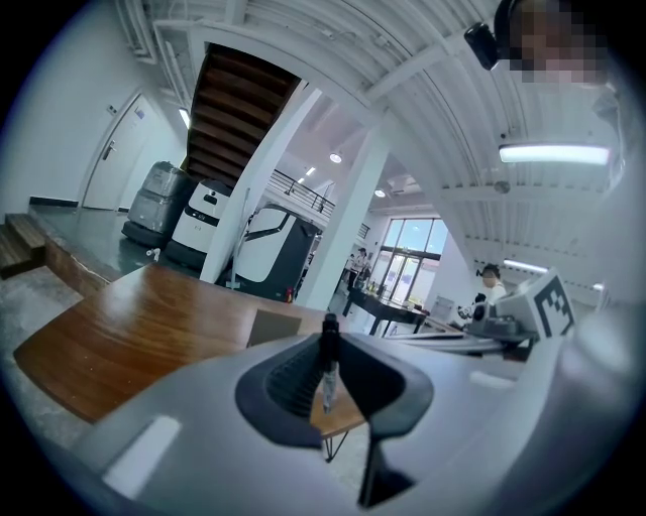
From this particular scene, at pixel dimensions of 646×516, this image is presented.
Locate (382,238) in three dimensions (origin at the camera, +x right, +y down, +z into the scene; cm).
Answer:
(258.4, -91.8, 665.4)

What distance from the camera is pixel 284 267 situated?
1.439m

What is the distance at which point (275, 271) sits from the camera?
1.400 m

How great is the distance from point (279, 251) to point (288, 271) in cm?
21.7

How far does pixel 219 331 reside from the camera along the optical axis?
318mm

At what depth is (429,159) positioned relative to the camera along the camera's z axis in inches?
65.05

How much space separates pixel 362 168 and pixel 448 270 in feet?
17.666

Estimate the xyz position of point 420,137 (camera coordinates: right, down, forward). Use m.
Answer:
(1.171, -1.494, 1.399)

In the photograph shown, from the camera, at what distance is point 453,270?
14.457ft

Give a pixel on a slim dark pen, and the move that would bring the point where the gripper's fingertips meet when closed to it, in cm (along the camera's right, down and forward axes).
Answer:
[329, 355], offset (-0.5, 1.7, -1.1)

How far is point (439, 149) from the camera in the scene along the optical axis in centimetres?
141.2

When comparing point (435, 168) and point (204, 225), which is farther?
point (435, 168)

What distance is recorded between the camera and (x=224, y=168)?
195.4cm

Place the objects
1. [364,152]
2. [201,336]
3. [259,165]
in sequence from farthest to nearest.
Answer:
[364,152] > [259,165] > [201,336]

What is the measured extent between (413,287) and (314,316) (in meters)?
6.079

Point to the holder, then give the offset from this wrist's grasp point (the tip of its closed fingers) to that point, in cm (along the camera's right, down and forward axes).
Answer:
[275, 328], offset (-8.9, 6.0, 11.8)

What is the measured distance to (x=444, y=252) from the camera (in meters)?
4.817

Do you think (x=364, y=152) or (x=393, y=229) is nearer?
(x=364, y=152)

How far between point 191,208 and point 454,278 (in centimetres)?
674.0
